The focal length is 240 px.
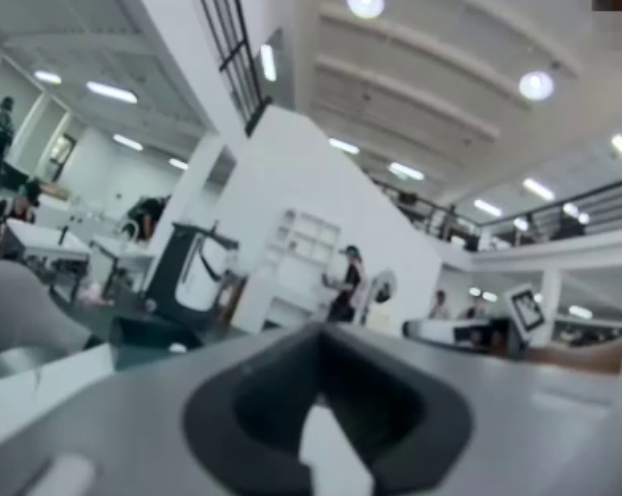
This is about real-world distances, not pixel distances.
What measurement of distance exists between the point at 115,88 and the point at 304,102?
16.323 ft

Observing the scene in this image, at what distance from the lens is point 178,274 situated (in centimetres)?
240.0

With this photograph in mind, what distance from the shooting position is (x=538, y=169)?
15.867ft

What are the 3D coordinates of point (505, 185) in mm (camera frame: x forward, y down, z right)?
(6114, -1783, 6161)

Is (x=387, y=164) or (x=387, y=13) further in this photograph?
(x=387, y=164)

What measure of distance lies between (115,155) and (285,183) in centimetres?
563.4

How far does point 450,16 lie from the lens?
9.403 feet

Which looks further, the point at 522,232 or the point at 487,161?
the point at 487,161

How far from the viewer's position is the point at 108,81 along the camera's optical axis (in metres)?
2.559

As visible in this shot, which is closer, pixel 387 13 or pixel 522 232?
pixel 387 13

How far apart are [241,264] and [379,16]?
18.597 feet

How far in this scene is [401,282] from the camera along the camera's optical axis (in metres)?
3.835

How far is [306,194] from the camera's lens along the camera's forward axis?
3.812m

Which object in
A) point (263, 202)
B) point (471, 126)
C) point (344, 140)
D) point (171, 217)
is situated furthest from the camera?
point (344, 140)

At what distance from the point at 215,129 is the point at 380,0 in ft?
10.225

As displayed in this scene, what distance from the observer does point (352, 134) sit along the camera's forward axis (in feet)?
25.396

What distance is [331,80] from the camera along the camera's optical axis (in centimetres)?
558.6

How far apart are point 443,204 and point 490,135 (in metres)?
3.204

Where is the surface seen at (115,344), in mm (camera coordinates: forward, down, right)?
(465, 241, -453)

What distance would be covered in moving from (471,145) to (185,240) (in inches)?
297.72

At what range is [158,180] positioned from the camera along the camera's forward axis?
5.538 m

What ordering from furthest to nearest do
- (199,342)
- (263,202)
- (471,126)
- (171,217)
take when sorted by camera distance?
(471,126) → (263,202) → (171,217) → (199,342)

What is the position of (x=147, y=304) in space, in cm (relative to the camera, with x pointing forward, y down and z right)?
(226.9, 64.4, -171.5)
